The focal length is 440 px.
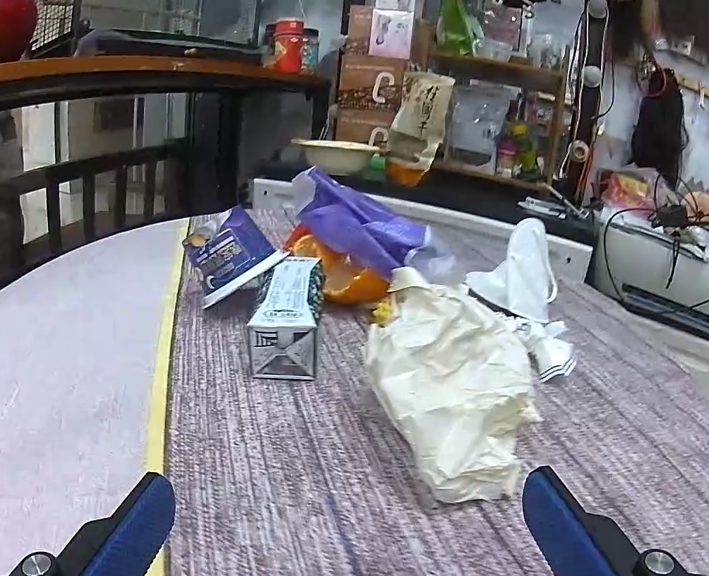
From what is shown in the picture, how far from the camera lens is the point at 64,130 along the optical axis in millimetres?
1110

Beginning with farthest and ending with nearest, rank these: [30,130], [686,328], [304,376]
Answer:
[30,130], [686,328], [304,376]

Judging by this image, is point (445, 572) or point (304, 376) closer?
point (445, 572)

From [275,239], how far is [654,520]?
0.542 meters

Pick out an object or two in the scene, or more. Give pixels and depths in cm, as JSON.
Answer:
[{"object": "purple plastic bag", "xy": [355, 222], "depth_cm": 36.8}, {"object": "crumpled cream paper bag", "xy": [454, 391], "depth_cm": 21.8}, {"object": "blue-and-white packet", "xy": [228, 254], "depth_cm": 34.6}, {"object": "orange peel", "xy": [348, 282], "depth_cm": 38.5}, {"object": "grey-and-white rectangular carton", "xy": [288, 328], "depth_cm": 27.7}]

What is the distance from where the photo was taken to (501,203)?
87.9cm

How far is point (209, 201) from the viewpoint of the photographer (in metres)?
1.515

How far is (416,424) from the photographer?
0.200 m

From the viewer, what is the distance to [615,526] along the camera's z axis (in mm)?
72

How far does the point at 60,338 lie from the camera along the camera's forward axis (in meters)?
0.314

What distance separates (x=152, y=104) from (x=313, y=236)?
1368 millimetres

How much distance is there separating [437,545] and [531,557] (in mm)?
50

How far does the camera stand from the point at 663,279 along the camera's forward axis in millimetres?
700

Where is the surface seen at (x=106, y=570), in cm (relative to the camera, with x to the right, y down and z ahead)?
(-5.1, 5.5, 6.3)

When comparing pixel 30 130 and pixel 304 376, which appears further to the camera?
pixel 30 130

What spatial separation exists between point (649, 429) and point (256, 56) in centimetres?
119.0

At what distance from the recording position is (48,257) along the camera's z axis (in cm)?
110.7

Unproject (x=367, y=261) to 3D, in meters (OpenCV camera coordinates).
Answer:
(0.011, -0.023, 0.369)
